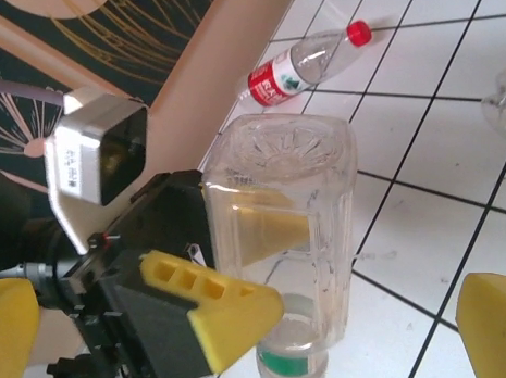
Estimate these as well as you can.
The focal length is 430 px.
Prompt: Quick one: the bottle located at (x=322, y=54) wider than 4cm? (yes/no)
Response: yes

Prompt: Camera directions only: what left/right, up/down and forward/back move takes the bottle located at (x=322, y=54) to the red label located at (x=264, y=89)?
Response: 8cm to the left, 4cm down and 5cm forward

